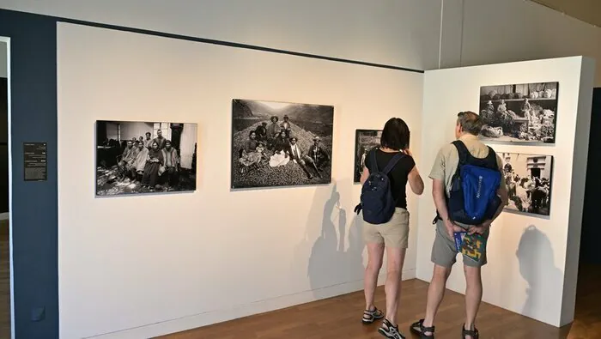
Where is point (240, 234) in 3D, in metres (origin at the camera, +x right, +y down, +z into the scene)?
(-0.50, 0.54, 4.01)

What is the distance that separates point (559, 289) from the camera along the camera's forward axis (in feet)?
13.1

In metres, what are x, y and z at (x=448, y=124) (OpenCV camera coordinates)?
(1.50, -0.45, 4.89)

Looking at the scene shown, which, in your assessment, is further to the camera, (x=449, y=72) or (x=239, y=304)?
(x=449, y=72)

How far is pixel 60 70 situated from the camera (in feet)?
10.3

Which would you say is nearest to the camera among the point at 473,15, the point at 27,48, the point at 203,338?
the point at 27,48

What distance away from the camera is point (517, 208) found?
4.27 meters

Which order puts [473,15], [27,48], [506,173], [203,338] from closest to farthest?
[27,48], [203,338], [506,173], [473,15]

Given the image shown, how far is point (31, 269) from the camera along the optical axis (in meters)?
3.18

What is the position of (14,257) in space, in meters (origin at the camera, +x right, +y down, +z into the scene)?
(-1.86, 0.57, 3.13)

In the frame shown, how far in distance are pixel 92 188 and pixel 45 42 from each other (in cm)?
100

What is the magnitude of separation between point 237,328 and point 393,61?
297 centimetres

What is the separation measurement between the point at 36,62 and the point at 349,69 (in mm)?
2611

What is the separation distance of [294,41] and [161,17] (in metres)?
1.17

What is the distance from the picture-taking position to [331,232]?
4.58m

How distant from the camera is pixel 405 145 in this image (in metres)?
3.52

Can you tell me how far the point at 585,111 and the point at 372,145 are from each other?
184 centimetres

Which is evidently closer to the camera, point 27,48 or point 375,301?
point 27,48

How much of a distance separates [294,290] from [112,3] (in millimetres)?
2772

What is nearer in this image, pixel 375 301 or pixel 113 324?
pixel 113 324

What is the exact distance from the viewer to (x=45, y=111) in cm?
313

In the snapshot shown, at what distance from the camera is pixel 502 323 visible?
4.05m

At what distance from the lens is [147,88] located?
346 cm
